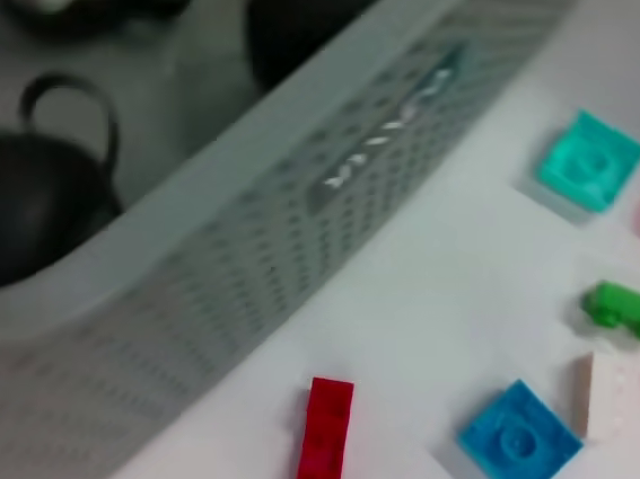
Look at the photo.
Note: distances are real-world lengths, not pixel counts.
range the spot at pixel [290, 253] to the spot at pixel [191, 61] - 0.146 metres.
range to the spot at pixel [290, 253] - 0.196 metres.
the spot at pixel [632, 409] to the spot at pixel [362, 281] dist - 0.111 metres.
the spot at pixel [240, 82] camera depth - 0.302 metres.
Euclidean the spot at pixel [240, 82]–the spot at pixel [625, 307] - 0.181 metres.
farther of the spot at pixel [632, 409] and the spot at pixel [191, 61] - The spot at pixel [191, 61].
